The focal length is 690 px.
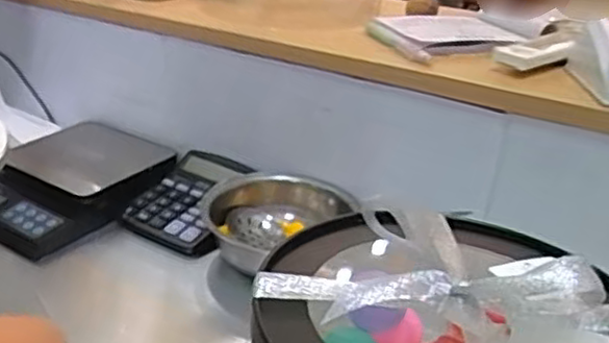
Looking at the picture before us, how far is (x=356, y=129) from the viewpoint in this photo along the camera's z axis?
0.740 meters

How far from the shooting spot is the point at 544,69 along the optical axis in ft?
2.275

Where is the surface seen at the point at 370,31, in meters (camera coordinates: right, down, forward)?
(0.068, -0.152, 0.784)

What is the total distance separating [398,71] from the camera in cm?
69.0

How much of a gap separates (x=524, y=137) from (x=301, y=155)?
0.776 ft

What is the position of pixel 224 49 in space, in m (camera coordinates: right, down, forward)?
(-0.090, -0.136, 0.775)

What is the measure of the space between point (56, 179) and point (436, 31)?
1.445 ft

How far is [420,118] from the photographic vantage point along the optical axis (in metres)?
0.698

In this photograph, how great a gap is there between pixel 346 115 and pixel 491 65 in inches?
5.68

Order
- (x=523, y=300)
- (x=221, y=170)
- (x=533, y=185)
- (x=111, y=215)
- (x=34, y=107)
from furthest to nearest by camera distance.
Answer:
(x=34, y=107), (x=221, y=170), (x=111, y=215), (x=533, y=185), (x=523, y=300)

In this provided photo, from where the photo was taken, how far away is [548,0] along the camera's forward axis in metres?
1.235

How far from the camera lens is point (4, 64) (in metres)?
0.940

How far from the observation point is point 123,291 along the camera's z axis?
26.46 inches

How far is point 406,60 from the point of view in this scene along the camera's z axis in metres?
0.701

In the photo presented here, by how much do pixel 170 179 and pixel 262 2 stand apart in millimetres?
276

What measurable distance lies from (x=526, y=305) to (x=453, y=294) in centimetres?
2.9

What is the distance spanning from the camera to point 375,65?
2.276 feet

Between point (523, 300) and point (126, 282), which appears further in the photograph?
point (126, 282)

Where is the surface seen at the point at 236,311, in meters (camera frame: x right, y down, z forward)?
(-0.063, 0.129, 0.637)

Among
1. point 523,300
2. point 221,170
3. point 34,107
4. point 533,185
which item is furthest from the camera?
point 34,107

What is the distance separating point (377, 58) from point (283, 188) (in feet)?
0.551

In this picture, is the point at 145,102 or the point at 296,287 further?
the point at 145,102
